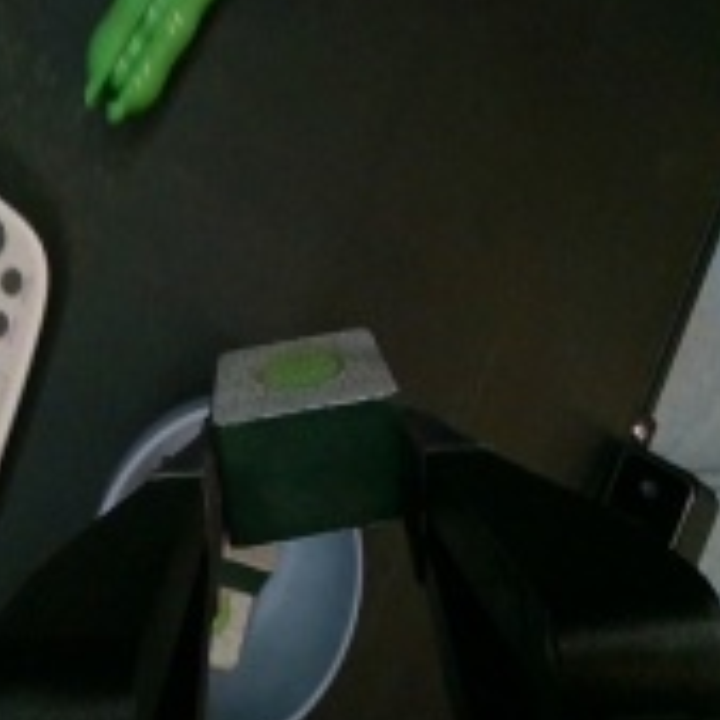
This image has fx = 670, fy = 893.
Question: I wonder if the spot at pixel <530, 342> is further away from the camera than the bowl at <300, 636>. Yes or no?
Answer: Yes

Question: How far does the spot at pixel <394, 253> lie from the point of view of this shot (cm)? Digits only.
Answer: 34.1

Question: the depth at the spot at pixel <521, 351> (cm)? Digits only.
Answer: 37.3

